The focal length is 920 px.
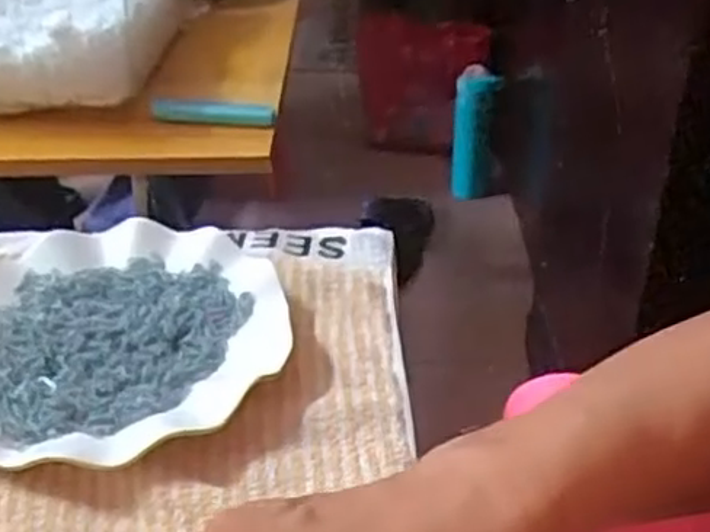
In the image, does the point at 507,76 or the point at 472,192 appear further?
the point at 472,192

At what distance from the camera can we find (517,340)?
4.490 feet

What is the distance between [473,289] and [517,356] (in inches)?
4.99

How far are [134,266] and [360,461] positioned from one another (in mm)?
182

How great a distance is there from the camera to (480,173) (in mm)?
1489

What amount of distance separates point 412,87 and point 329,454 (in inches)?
51.07

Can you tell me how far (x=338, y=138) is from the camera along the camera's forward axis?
1.689m

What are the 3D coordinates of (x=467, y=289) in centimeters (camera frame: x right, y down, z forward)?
(17.3, 3.7, 141.4)

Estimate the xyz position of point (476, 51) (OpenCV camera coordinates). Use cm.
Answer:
(20.9, -36.9, 159.0)

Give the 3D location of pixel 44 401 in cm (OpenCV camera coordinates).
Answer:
(-14.4, 6.3, 42.0)

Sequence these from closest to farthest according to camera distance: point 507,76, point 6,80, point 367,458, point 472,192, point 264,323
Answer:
point 367,458
point 264,323
point 6,80
point 507,76
point 472,192

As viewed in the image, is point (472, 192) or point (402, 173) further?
point (402, 173)

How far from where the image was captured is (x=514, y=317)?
1389 millimetres

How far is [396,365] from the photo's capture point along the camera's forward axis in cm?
47.3

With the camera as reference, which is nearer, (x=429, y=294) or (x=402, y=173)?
(x=429, y=294)

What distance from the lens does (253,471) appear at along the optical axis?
40.1 centimetres

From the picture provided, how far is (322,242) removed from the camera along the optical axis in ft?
1.813

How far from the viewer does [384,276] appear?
1.714 ft

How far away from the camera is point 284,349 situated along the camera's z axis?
445 mm

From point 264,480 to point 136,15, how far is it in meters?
0.387

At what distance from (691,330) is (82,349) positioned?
28.4 cm

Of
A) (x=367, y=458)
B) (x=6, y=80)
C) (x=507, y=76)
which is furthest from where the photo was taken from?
(x=507, y=76)

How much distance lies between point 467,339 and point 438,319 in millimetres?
53
